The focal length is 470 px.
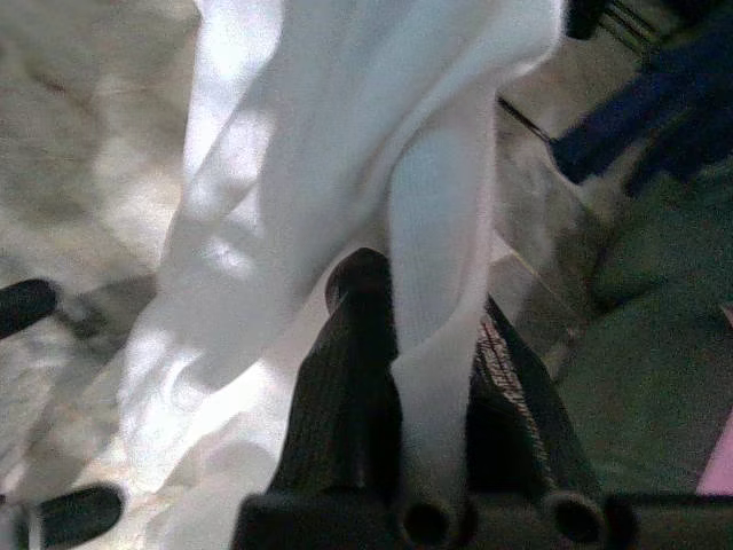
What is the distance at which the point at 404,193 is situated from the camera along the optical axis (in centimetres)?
6.2

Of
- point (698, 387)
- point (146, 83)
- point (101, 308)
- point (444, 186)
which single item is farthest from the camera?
point (146, 83)

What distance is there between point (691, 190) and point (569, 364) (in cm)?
39.0

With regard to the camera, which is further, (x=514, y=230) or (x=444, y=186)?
(x=514, y=230)

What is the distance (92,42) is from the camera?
86.5cm

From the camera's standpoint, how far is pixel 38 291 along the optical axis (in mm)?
646

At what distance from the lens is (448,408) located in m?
0.06

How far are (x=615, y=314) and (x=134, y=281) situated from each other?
0.81 m

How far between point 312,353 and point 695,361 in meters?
0.62

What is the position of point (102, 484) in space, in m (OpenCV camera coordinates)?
(-0.342, 0.275, 0.605)

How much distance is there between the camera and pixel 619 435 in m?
0.55

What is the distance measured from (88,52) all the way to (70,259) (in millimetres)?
426

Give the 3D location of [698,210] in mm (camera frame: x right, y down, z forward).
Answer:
(589, -109, 825)

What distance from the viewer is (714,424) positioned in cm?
47.1

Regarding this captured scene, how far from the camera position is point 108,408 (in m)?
0.63

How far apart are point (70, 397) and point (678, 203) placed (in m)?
1.05

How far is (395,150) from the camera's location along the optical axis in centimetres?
6.8

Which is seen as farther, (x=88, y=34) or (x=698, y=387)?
(x=88, y=34)

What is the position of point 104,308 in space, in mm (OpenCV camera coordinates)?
(-379, 54, 677)

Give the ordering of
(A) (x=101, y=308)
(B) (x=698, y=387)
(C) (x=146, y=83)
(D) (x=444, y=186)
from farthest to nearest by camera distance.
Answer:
1. (C) (x=146, y=83)
2. (A) (x=101, y=308)
3. (B) (x=698, y=387)
4. (D) (x=444, y=186)

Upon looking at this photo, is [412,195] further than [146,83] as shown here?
No

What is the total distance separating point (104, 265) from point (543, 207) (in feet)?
2.87

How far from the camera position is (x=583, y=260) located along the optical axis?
1.02 m
